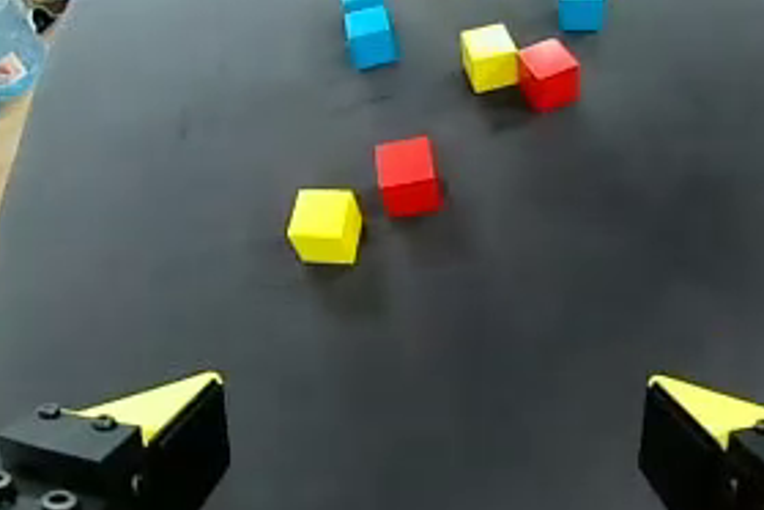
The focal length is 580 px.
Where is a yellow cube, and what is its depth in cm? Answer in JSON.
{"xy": [329, 217], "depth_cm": 30.2}
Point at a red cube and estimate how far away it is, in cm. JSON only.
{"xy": [409, 176], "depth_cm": 31.2}
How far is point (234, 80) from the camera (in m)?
0.428
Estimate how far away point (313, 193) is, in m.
0.314
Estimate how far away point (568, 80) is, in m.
0.353
